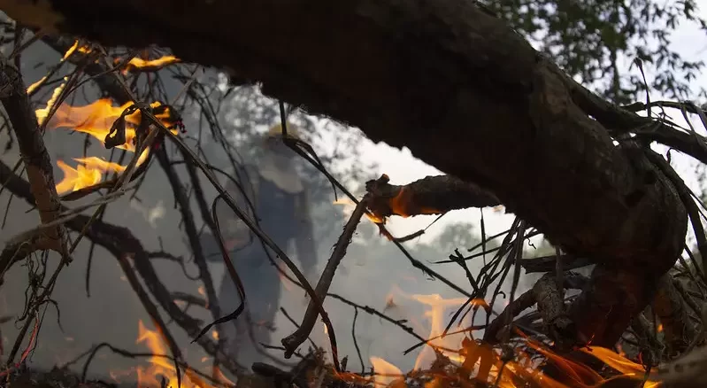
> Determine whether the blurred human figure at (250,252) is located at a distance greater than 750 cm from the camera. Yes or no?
No
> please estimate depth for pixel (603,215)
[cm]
About 159.5 cm
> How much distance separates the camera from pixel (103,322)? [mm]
About 3736 mm
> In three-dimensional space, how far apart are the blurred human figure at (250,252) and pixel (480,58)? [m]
About 2.924 m
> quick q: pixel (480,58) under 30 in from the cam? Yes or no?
No
